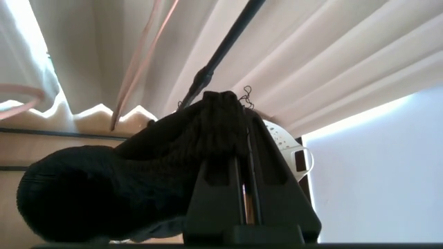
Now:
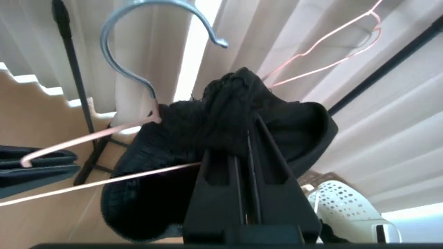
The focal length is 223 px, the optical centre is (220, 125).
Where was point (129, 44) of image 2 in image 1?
out of view
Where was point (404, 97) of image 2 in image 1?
[309, 22]
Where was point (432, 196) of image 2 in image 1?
[338, 114]
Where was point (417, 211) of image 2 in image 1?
[328, 129]
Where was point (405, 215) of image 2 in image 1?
[319, 134]
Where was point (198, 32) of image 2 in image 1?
out of view
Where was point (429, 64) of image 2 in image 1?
out of view
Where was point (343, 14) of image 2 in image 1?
out of view
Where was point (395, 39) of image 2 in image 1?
out of view
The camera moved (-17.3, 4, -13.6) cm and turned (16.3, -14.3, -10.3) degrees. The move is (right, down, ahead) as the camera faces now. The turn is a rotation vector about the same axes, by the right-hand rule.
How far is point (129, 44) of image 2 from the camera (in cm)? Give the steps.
In image 1: out of view, so can't triangulate
Depth by eye ≈ 80.5 cm
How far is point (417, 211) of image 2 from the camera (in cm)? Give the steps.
In image 1: (328, 129)
Lens distortion: too large to triangulate
Depth by eye ≈ 116.4 cm
